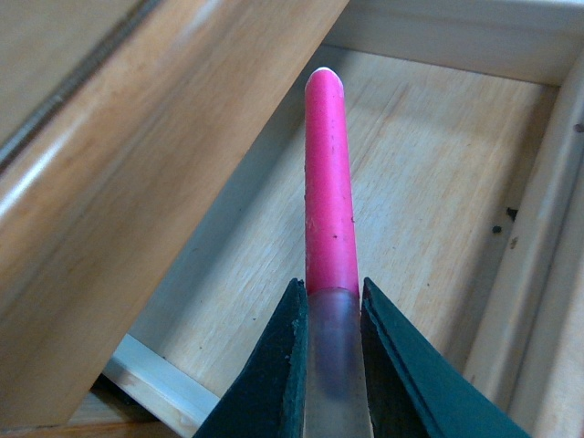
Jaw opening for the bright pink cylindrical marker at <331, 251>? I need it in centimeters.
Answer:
1.5 cm
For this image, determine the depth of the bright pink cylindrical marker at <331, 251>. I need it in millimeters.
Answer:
107 mm
